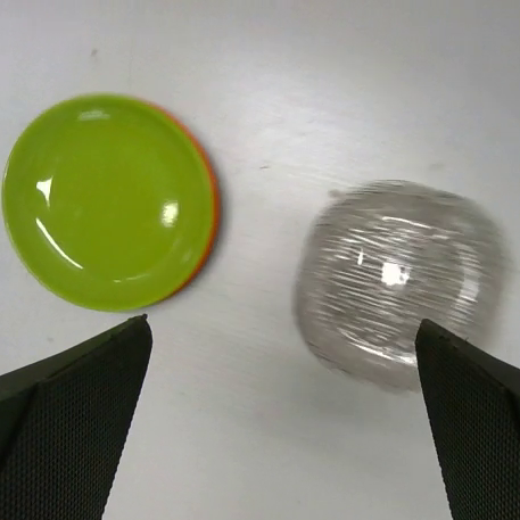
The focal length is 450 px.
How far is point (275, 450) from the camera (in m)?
0.360
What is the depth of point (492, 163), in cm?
32.2
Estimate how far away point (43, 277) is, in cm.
33.9
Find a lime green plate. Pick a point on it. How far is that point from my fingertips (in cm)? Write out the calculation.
Where the fingertips would meet: pixel (281, 329), depth: about 14.9 cm
Lime green plate: pixel (112, 199), depth: about 33.8 cm
Ahead = object depth - fingertip depth = 33.8 - 14.9 = 18.9 cm
Right of the fingertips: about -13.7 cm
Down from the fingertips: about -7.8 cm
Straight-line distance = sqrt(ahead^2 + right^2 + down^2) = sqrt(18.9^2 + (-13.7)^2 + (-7.8)^2) = 24.6 cm
